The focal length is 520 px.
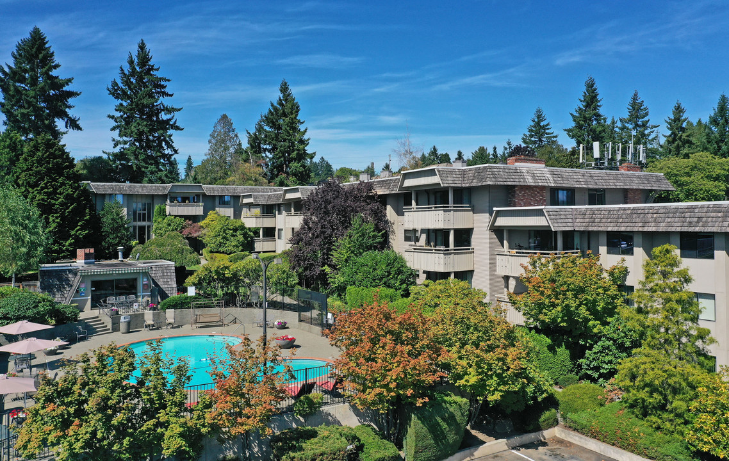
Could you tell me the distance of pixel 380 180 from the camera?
137 ft

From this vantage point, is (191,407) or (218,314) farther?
(218,314)

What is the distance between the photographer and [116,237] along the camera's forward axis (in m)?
55.2

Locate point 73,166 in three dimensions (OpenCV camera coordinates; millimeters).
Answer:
(-27750, -6150, 49938)

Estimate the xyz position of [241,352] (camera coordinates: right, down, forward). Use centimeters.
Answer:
(-454, 450, 1927)

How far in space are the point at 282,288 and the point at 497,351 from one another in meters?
22.5

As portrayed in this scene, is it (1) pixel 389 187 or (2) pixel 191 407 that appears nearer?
(2) pixel 191 407

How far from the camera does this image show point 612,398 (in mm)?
24641

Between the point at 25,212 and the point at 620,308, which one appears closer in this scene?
the point at 620,308

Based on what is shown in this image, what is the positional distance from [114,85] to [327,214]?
5032 centimetres

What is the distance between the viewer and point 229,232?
5500cm

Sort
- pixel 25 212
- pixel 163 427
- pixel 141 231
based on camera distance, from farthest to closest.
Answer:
1. pixel 141 231
2. pixel 25 212
3. pixel 163 427

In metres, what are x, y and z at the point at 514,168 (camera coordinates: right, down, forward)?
(9.68, -4.04, 33.84)

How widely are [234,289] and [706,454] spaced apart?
3153 centimetres

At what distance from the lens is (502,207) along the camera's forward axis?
33312 millimetres

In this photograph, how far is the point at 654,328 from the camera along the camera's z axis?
22.1 metres

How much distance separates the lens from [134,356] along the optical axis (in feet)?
57.5

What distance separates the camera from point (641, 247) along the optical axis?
26203mm

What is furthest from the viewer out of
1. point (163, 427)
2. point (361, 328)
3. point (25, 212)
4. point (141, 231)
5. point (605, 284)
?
point (141, 231)

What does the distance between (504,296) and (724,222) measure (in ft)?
43.9

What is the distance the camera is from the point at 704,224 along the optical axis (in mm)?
23172

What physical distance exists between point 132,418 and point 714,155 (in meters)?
68.7

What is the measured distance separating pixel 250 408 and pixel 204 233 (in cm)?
4307
